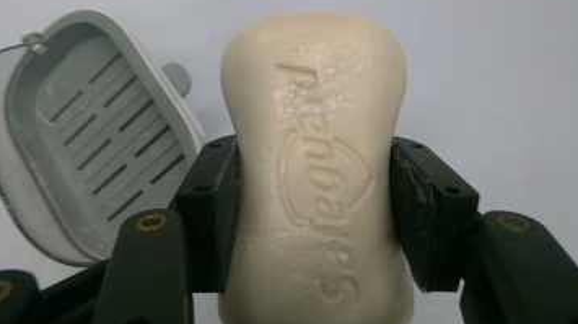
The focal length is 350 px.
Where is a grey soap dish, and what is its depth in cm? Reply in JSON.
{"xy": [82, 126], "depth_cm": 18.5}
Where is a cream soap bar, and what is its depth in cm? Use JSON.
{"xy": [315, 303], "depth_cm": 8.5}
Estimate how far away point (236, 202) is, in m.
0.094
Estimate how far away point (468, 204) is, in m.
0.073
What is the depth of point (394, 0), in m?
0.223
